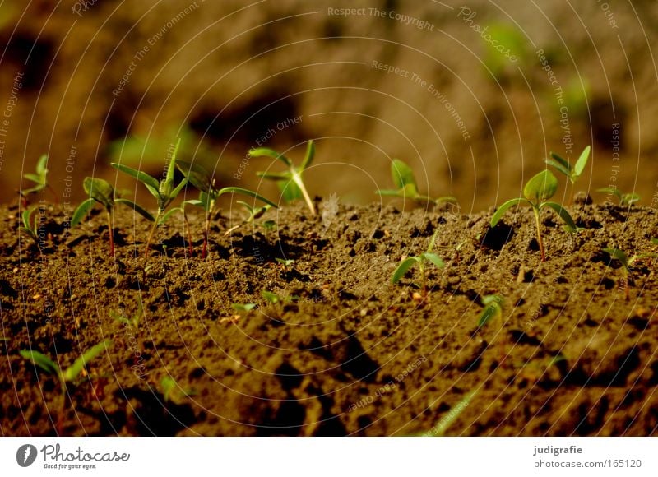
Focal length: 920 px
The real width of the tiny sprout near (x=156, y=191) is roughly 3 centimeters.
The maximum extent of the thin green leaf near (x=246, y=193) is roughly 2 centimeters.
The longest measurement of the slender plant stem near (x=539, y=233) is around 2 centimeters.
